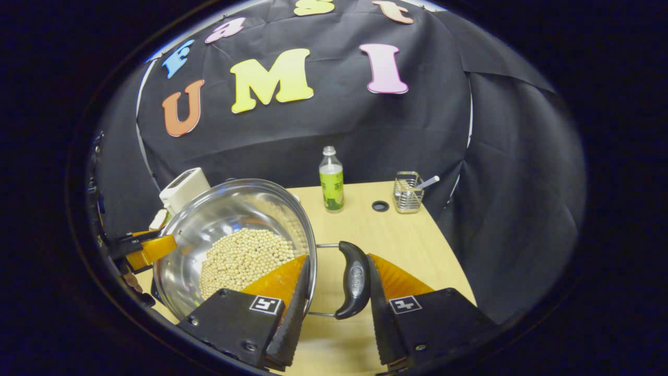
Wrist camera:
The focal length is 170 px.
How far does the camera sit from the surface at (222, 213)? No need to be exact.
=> Approximately 227 millimetres.
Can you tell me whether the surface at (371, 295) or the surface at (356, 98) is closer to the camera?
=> Pretty sure it's the surface at (371, 295).
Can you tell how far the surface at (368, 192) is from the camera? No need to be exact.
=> Roughly 578 millimetres from the viewpoint.
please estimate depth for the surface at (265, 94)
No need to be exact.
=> 518 millimetres.
